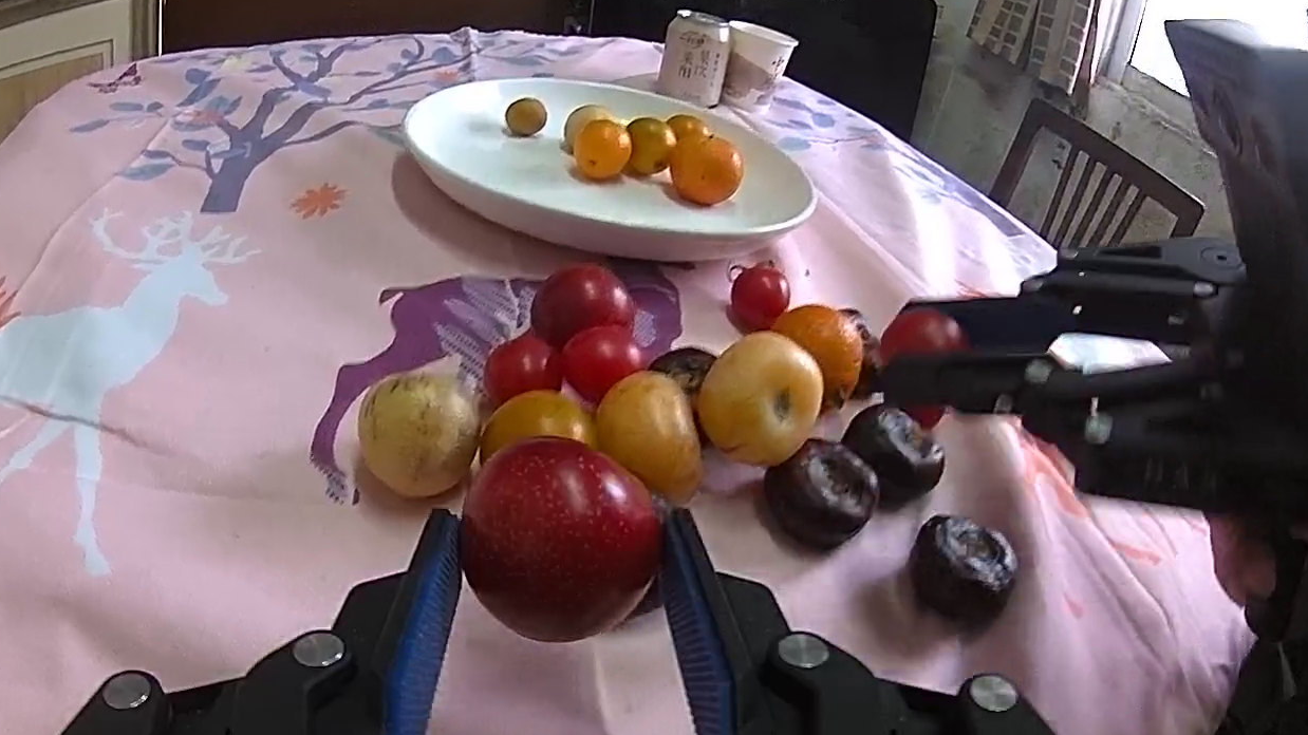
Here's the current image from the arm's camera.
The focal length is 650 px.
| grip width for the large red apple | 38 mm. |
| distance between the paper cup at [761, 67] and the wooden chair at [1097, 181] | 671 mm. |
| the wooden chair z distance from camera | 736 mm. |
